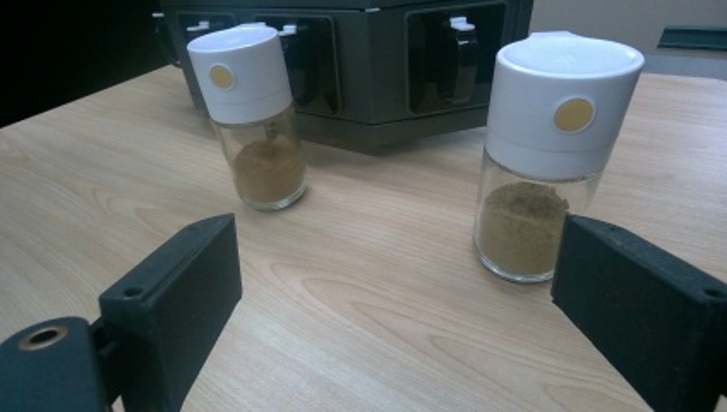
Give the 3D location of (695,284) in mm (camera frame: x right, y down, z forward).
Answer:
(58, 14, 65)

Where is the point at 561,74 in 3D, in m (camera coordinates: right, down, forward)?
(0.085, -0.056, 0.159)

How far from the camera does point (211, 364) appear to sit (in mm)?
214

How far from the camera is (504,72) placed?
6.86 inches

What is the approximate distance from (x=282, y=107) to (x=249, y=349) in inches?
6.58

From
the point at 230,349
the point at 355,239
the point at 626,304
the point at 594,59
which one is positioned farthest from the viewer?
the point at 355,239

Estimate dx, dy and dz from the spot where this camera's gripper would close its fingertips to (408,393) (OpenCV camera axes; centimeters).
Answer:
(1.5, 9.0, 7.9)

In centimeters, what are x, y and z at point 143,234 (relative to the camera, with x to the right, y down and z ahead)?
(-18.4, 2.4, 31.1)

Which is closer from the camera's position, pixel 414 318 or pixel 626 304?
pixel 626 304

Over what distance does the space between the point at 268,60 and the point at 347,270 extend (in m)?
0.153

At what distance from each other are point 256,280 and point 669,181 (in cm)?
34.6

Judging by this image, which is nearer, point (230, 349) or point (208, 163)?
point (230, 349)

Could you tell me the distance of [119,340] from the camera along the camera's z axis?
0.205 feet

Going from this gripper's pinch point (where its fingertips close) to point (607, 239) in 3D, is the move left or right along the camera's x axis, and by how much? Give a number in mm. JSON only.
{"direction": "right", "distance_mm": 45}

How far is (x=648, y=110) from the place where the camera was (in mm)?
416

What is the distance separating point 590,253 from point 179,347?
9.0 centimetres

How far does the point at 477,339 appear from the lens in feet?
0.703

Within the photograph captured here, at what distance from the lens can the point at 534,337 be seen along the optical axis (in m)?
0.212

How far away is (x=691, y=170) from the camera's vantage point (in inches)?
12.69

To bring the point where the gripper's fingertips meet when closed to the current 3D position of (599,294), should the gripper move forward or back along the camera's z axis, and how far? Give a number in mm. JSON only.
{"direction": "back", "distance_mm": 29}

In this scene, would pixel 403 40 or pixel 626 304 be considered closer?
pixel 626 304

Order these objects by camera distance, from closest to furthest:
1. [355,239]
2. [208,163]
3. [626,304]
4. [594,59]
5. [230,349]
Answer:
[626,304] < [594,59] < [230,349] < [355,239] < [208,163]

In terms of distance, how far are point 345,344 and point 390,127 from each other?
200mm

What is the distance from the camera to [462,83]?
0.996 ft

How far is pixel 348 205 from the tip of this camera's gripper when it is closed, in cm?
21.2

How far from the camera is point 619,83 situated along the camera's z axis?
6.20 inches

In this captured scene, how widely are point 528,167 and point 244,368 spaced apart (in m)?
0.189
